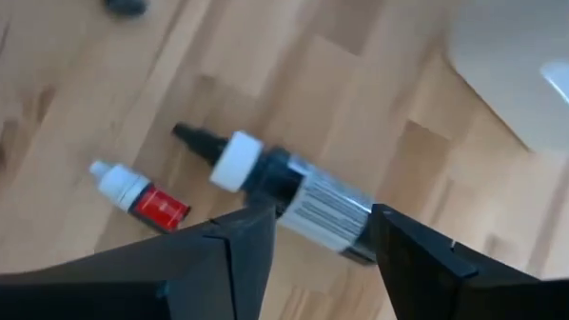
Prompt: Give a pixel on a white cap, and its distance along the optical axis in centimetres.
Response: (120, 184), 14.4 cm

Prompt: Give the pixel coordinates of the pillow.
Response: No pillow in view, so I can't say.

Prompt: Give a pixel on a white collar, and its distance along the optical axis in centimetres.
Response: (237, 162), 13.7 cm

